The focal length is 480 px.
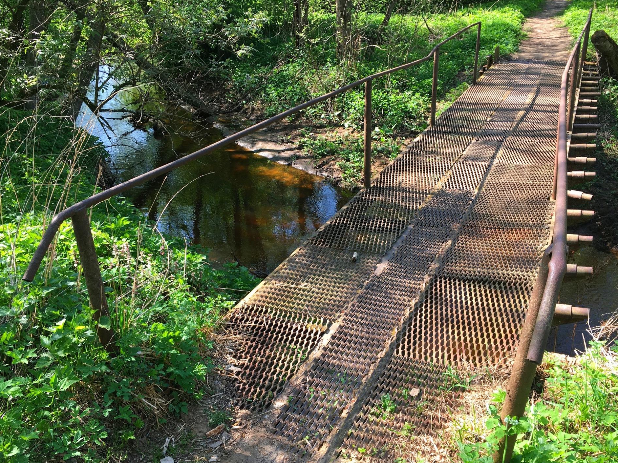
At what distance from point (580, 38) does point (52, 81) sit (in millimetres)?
7566

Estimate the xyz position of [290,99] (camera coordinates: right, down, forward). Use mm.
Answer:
(-422, -3103, 11238)

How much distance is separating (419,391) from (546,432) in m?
0.69

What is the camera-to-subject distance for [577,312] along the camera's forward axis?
242 centimetres

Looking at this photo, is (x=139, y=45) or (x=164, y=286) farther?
(x=139, y=45)

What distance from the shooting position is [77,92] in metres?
7.83

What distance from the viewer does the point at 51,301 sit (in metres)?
2.53

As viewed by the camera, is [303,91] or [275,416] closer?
[275,416]

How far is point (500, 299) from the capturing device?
3353mm

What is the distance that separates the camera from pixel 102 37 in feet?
25.8

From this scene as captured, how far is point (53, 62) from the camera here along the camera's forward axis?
6.80m

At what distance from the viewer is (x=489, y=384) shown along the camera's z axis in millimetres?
2599

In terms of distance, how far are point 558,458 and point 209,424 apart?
1.64 metres

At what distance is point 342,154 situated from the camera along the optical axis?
8516 mm

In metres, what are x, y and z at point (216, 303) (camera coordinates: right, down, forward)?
(-0.69, 0.54, 3.56)

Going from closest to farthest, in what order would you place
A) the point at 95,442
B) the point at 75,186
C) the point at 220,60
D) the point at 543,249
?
the point at 95,442 → the point at 543,249 → the point at 75,186 → the point at 220,60

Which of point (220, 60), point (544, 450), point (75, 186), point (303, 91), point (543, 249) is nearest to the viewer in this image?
point (544, 450)

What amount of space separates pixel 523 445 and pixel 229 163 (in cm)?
773

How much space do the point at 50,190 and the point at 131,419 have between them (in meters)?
4.04

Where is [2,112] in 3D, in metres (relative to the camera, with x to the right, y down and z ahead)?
(-4.14, -1.61, 6.55)

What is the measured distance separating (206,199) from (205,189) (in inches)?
15.5

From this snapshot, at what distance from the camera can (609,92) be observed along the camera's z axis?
29.6 feet
